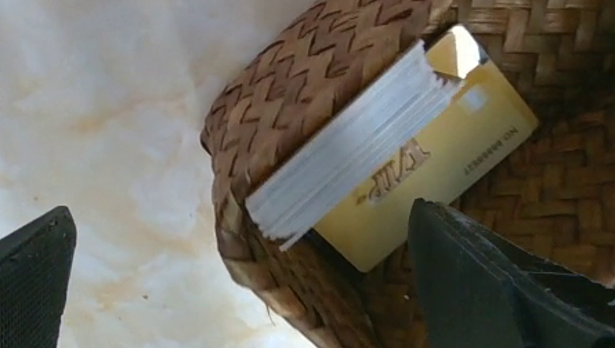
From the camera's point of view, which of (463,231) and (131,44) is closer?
(463,231)

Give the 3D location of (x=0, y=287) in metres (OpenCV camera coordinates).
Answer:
(-0.051, 0.019, 0.096)

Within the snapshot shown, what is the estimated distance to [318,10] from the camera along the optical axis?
192 millimetres

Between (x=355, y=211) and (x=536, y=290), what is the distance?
12.8 cm

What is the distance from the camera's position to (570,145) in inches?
8.54

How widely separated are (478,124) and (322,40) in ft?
0.277

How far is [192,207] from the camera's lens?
0.750 feet

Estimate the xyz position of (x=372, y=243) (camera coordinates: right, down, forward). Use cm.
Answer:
(2.4, 2.7, 23.6)

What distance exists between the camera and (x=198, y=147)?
0.219m

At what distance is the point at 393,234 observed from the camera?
23.6 cm

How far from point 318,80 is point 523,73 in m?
0.108

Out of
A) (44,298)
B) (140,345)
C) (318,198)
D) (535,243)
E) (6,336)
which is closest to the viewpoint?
(6,336)

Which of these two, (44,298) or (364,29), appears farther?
(364,29)

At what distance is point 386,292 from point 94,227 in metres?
0.113

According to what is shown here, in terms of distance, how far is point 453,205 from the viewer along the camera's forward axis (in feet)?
0.775

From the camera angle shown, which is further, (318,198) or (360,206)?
(360,206)

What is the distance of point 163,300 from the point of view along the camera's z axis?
0.242 m

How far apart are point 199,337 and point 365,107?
0.156m

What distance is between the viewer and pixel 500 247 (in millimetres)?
126

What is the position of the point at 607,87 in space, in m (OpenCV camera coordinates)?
(0.107, -0.031, 0.223)

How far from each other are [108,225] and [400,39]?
142 mm

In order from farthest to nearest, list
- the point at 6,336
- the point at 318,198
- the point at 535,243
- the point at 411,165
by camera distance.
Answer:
1. the point at 411,165
2. the point at 535,243
3. the point at 318,198
4. the point at 6,336

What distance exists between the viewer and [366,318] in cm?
22.1
